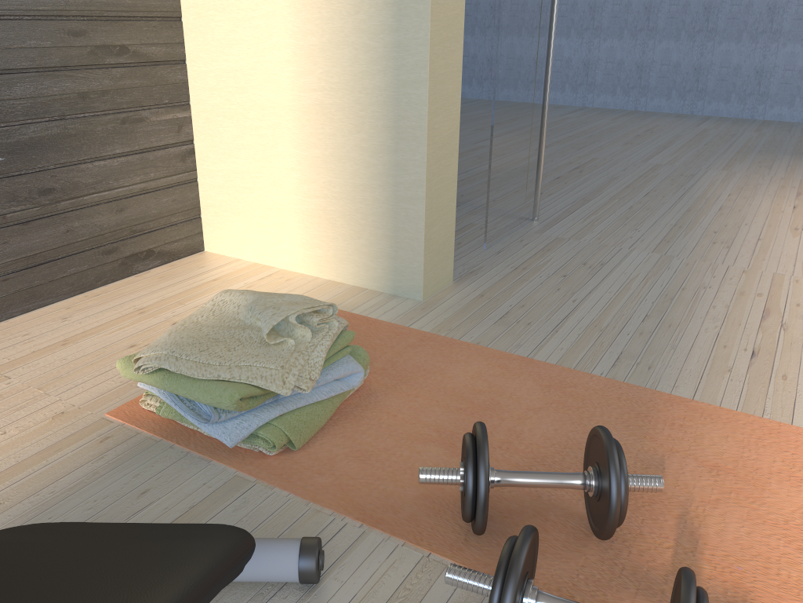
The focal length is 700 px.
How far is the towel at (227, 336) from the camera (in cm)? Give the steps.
Endpoints: (136, 354), (316, 381)
Actual size ≈ 38.0 cm
Size in the image = sqrt((316 - 136)^2 + (381 - 354)^2) = 182 px
Distance = focal length * actual size / size in the image = 700 * 38.0 / 182 = 146.2 cm
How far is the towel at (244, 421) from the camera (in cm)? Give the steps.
Endpoints: (144, 389), (357, 363)
Actual size ≈ 46.9 cm
Size in the image = sqrt((357 - 144)^2 + (389 - 363)^2) = 215 px
Distance = focal length * actual size / size in the image = 700 * 46.9 / 215 = 152.7 cm
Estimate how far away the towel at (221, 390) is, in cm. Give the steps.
Endpoints: (115, 366), (353, 339)
Actual size ≈ 50.5 cm
Size in the image = sqrt((353 - 115)^2 + (366 - 339)^2) = 240 px
Distance = focal length * actual size / size in the image = 700 * 50.5 / 240 = 147.3 cm
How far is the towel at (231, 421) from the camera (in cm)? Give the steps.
Endpoints: (145, 390), (358, 362)
Actual size ≈ 45.7 cm
Size in the image = sqrt((358 - 145)^2 + (390 - 362)^2) = 215 px
Distance = focal length * actual size / size in the image = 700 * 45.7 / 215 = 148.8 cm
